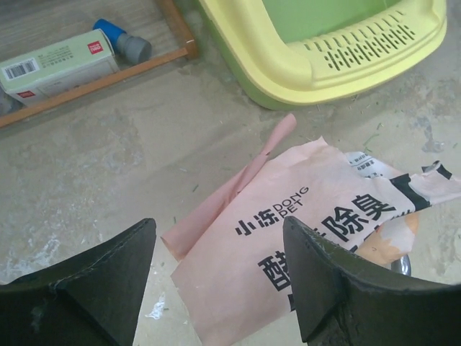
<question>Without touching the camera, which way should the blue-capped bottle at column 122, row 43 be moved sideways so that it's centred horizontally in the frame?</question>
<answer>right</answer>
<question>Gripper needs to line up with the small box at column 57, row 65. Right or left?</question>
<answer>left</answer>
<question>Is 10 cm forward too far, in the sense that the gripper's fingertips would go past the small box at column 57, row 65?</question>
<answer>no</answer>
